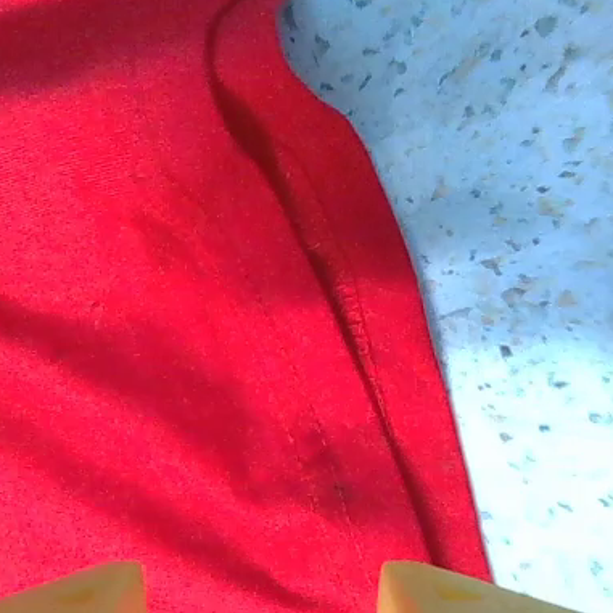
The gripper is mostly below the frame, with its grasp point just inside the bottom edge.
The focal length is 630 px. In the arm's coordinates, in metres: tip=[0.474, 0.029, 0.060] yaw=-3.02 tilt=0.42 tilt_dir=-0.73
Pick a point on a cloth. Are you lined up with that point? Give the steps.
Cloth: at (90, 292)
Where the gripper would land: (321, 486)
Gap right in the picture ≈ -0.054 m
Gap up in the picture ≈ 0.042 m
Picture right, in the arm's axes = (cos(yaw), sin(yaw)) = (cos(-3.02), sin(-3.02)) = (-0.993, -0.121)
Picture up, in the arm's axes = (-sin(yaw), cos(yaw)) = (0.121, -0.993)
Move = gap right × picture right + gap up × picture up = -0.054 × (-0.993, -0.121) + 0.042 × (0.121, -0.993) = (0.059, -0.035) m
Goal = tip + move = (0.474, 0.029) + (0.059, -0.035) = (0.533, -0.006) m
Distance to move = √(0.059² + (-0.035)²) = 0.069 m
Lined up (within 0.02 m)? 0.069 ≥ 0.02, so no
